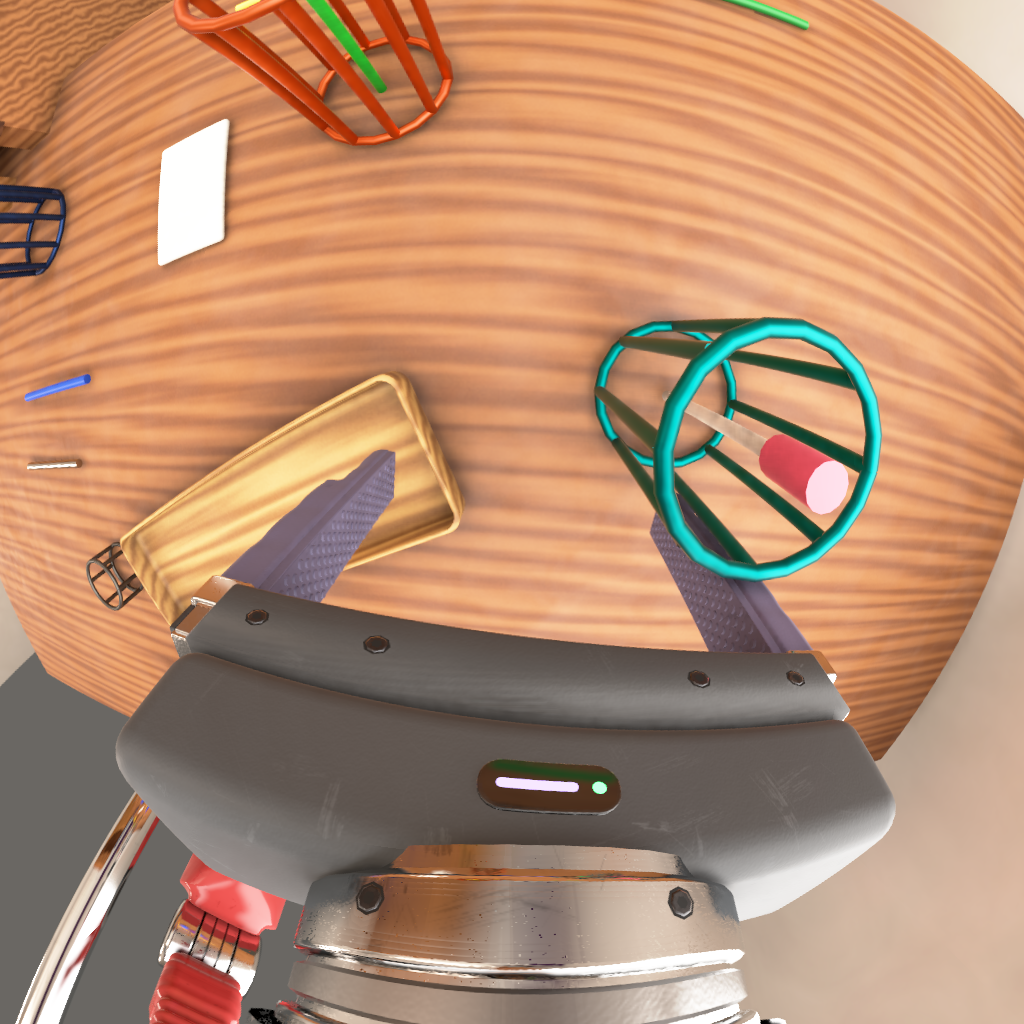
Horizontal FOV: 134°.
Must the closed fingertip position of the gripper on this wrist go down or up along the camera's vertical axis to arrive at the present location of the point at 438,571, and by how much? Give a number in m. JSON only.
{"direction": "down", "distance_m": 0.046}

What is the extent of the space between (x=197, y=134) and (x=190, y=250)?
0.086 m

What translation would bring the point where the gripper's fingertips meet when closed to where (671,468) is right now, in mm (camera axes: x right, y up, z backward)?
(35, 2, 98)

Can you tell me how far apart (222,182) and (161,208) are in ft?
0.179

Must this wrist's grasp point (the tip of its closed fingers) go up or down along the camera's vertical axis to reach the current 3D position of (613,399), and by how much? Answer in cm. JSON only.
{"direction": "up", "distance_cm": 3.7}

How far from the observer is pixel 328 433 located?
23.3 cm

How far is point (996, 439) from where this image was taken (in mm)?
204

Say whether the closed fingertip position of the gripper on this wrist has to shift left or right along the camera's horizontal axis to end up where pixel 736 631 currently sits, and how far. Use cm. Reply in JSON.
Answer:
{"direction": "right", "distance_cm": 6.1}

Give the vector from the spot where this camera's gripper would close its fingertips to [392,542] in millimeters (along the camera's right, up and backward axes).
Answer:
(-76, -27, -37)

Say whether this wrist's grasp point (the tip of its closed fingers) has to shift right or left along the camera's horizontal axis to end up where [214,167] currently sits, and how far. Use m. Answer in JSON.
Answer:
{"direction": "left", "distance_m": 0.188}

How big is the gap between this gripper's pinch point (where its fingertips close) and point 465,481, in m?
0.050

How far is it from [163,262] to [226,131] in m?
0.094

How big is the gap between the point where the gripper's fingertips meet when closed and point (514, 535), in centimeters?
5.4

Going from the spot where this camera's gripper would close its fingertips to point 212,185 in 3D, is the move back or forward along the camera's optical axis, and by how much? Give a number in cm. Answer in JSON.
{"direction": "back", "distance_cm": 4.0}

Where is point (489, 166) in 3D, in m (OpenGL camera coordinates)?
(-0.012, 0.177, -0.175)

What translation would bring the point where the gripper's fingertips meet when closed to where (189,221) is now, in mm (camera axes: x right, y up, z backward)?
(-208, 171, 32)

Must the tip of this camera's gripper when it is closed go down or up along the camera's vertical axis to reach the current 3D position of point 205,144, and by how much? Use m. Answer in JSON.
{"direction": "up", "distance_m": 0.221}

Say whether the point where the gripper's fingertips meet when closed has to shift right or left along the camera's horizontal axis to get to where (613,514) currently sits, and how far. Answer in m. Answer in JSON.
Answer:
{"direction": "right", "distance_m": 0.051}

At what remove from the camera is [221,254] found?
0.630 ft

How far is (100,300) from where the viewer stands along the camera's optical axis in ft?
0.646
